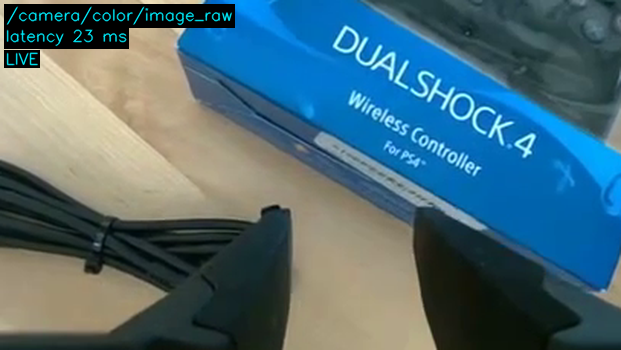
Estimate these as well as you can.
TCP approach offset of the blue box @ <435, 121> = 70 millimeters.
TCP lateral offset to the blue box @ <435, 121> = Right 33 millimeters.
